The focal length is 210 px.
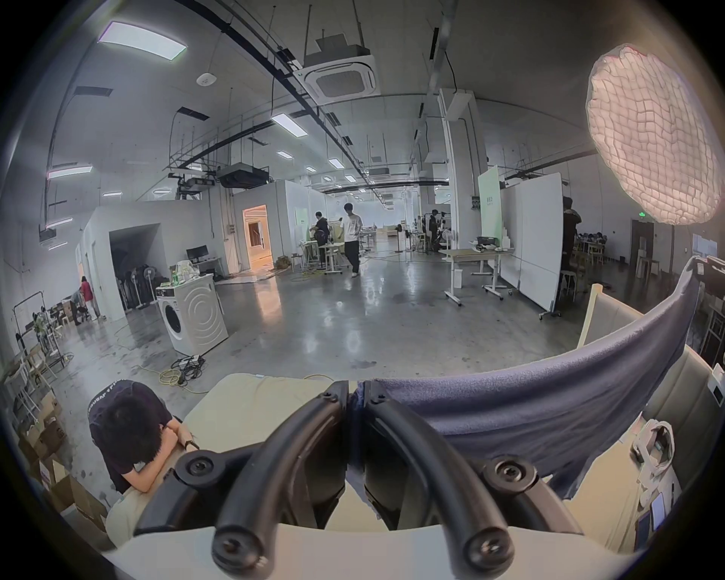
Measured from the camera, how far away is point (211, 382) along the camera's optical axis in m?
1.505

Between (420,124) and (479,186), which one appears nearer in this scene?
(479,186)

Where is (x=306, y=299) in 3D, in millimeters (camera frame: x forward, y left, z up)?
(3708, 993, -155)

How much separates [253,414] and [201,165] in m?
7.325

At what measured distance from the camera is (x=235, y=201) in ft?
20.542

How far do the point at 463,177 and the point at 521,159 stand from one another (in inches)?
86.60

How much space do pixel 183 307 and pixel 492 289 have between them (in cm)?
429.5

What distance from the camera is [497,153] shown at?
4.533 metres

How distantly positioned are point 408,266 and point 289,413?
5.013 m

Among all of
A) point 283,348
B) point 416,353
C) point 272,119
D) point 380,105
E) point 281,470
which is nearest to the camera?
point 281,470

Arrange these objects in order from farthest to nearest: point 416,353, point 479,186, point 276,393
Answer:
point 479,186
point 416,353
point 276,393

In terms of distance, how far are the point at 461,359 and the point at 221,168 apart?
7.818 m

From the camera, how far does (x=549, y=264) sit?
207.5 cm

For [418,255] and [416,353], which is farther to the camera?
[418,255]

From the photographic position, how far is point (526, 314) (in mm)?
2257

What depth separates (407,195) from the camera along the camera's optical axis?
20.867ft

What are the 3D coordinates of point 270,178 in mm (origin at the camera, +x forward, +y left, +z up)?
(6233, 3141, 3815)

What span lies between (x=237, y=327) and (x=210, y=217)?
5.454 metres

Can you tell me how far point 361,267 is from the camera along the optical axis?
18.647 feet

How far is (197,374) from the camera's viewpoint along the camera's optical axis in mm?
1597

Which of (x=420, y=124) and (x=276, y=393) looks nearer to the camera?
(x=276, y=393)

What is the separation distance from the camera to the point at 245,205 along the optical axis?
248.10 inches

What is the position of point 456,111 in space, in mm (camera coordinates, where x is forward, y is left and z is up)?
(3252, -2011, 3842)
